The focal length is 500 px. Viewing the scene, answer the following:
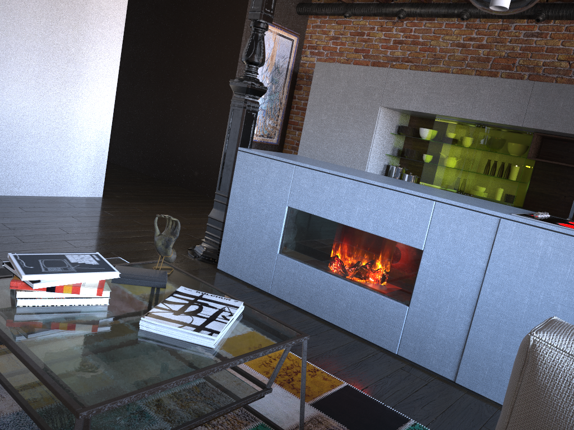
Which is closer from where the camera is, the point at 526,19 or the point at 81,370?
the point at 81,370

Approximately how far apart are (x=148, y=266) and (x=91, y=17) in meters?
3.39

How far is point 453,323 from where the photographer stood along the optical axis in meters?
2.34

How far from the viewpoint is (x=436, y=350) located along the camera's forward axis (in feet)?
7.87

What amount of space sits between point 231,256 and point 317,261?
67cm

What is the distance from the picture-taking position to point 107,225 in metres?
3.92

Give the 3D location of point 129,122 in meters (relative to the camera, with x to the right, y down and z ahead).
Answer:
(-2.29, -1.38, 7.21)

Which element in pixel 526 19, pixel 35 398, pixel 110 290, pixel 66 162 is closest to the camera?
pixel 35 398

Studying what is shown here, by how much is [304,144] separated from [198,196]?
57.1 inches

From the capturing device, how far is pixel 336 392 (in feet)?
6.71

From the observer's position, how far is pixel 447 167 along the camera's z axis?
16.5ft

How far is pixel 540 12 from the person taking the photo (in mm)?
4540

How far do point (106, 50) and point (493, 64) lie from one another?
380 centimetres

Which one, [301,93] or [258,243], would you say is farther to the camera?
[301,93]

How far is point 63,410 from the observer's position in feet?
4.26

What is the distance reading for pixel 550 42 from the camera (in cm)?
476

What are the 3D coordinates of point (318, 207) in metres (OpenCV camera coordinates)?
(0.18, -0.06, 2.82)

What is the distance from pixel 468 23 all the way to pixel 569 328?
472 cm

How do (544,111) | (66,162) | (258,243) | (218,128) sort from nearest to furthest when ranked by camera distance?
1. (258,243)
2. (544,111)
3. (66,162)
4. (218,128)

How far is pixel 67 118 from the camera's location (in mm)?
4464

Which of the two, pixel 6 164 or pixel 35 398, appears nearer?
pixel 35 398

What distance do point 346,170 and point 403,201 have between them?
0.60m

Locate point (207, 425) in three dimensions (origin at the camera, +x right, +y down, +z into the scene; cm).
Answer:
(-27, 69, 166)
